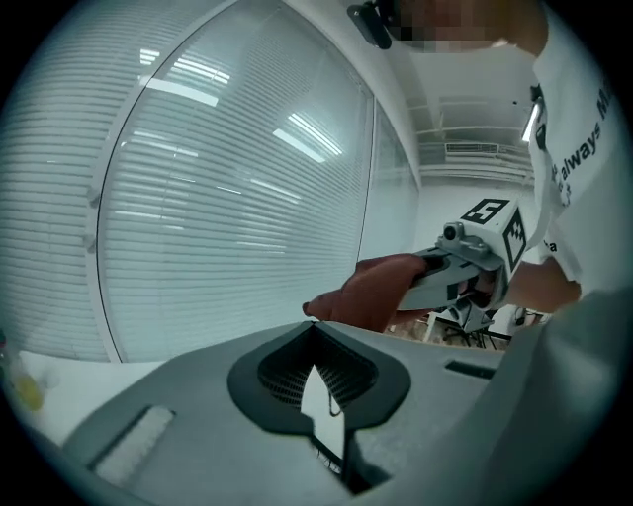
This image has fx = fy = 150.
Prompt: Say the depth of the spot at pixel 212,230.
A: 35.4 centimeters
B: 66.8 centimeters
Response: A

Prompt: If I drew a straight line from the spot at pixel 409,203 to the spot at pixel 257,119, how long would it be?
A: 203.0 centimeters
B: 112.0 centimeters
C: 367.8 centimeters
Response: A

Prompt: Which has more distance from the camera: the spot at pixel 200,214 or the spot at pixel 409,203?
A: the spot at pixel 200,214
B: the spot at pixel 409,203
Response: B

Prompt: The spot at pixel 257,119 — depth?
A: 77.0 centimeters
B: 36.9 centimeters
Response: B

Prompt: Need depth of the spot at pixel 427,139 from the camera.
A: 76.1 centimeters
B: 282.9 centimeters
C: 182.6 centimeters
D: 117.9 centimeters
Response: C

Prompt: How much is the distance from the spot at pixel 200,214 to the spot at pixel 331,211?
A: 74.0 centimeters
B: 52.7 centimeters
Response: B

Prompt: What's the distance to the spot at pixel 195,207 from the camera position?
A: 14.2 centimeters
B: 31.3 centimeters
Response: B

